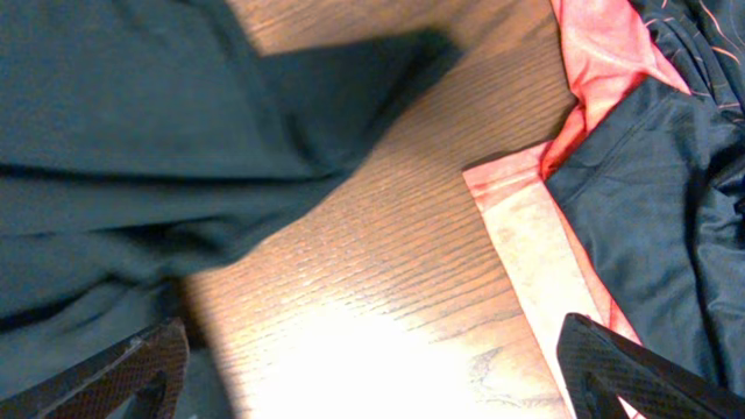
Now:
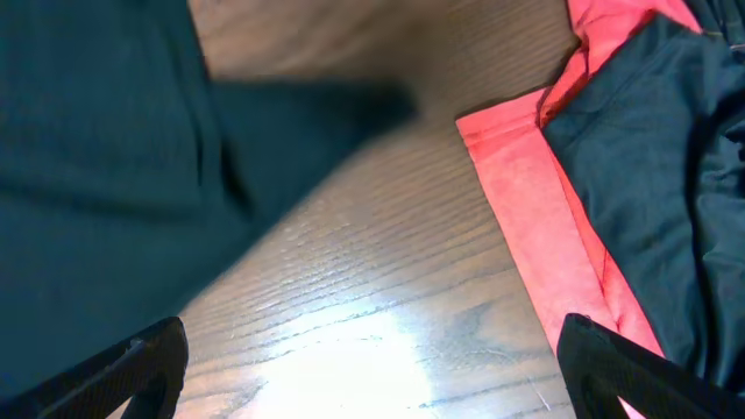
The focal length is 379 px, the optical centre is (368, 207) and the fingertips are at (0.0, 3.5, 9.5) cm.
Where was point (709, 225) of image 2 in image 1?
[711, 274]
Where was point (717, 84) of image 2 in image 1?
[709, 140]
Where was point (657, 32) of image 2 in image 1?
[648, 92]
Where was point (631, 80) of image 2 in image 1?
[627, 136]
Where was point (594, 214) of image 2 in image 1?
[598, 262]
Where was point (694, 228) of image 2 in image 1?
[697, 277]
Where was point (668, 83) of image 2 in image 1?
[662, 139]
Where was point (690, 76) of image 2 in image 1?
[683, 133]
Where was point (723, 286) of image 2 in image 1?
[730, 336]
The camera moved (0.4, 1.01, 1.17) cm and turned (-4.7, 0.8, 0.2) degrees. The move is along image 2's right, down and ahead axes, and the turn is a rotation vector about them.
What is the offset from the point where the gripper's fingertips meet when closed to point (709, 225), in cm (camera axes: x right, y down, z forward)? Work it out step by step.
Same point in image 1: (711, 274)
Lens distortion: small
With the camera's turn undone = (711, 274) rotated by (4.7, -0.8, -0.2) degrees = (698, 241)
Disparity in y = 241 - 225 = 16 px
Pixels from centre = 241 - 207 = 34 px
Depth = (focal length * move down - pixels from centre * move ahead) / disparity = (379 * 1.01 - 34 * 1.17) / 16 = (382.79 - 39.78) / 16 = 343.01 / 16 = 21.4 cm
Right of the camera: about 19.5 cm
Down from the camera: about 1.0 cm
From the fingertips = (right, down, depth) - fingertips = (19.5, 1.0, 21.4) - (0.0, 3.5, 9.5) = (19.5, -2.5, 11.9) cm
Between the fingers? no
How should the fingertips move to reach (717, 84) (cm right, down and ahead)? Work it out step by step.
Same point in image 1: (709, 140)
Lens distortion: small
With the camera's turn undone = (709, 140) rotated by (4.7, -0.8, -0.2) degrees = (705, 107)
Disparity in y = 107 - 84 = 23 px
Pixels from centre = 107 - 207 = -100 px
Depth = (focal length * move down - pixels from centre * move ahead) / disparity = (379 * 1.01 - (-100) * 1.17) / 23 = (382.79 - (-117)) / 23 = 499.79 / 23 = 21.7 cm
Right of the camera: about 20.2 cm
Down from the camera: about -7.2 cm
From the fingertips = (right, down, depth) - fingertips = (20.2, -7.2, 21.7) - (0.0, 3.5, 9.5) = (20.2, -10.7, 12.2) cm
Between the fingers? no
